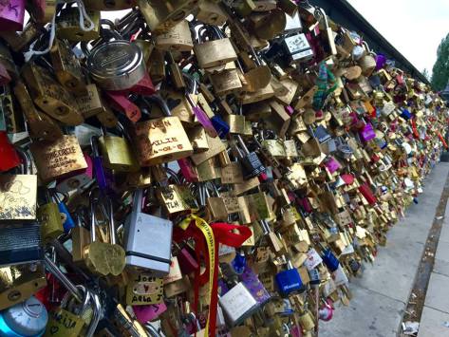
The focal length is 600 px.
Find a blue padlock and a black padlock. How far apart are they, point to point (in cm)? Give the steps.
Blue padlock: pixel (65, 213), depth ≈ 68.5 cm
Black padlock: pixel (250, 161), depth ≈ 95.1 cm
Gap in the image plane ≈ 22.9 cm
Depth gap = 95.1 - 68.5 = 26.6 cm
Straight-line distance = √(gap in the image plane² + depth gap²) = √(22.9² + 26.6²) = 35.1 cm
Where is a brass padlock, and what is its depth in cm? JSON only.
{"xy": [103, 250], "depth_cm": 68.4}
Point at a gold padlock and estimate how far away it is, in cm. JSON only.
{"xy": [161, 139], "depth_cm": 72.1}
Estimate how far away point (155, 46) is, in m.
0.764
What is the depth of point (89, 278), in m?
0.737
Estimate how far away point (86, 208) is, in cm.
74.0
